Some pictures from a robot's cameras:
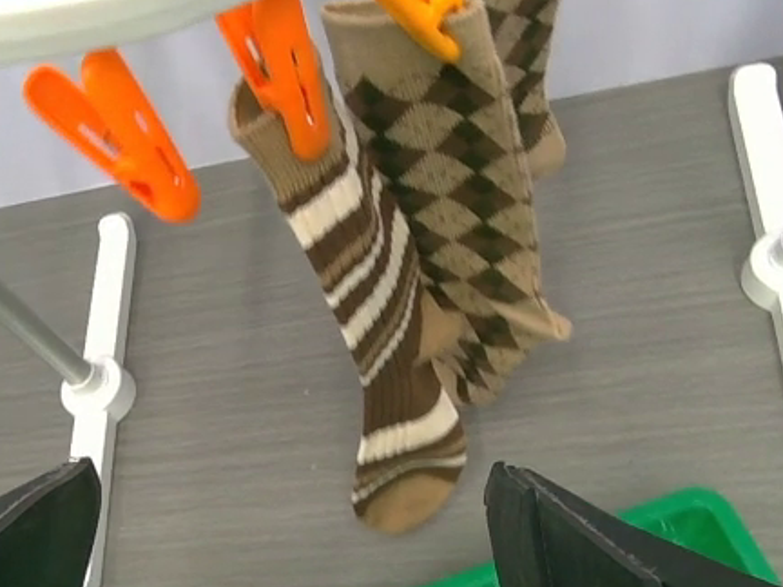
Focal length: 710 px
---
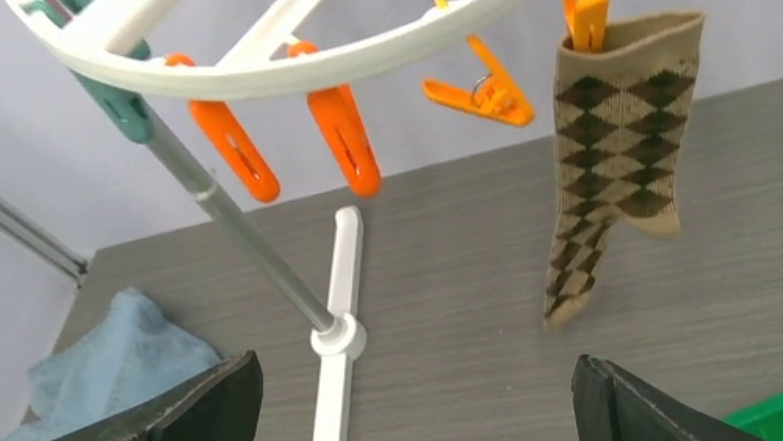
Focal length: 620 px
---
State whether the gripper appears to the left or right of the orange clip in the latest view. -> left
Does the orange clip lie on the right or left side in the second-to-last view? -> left
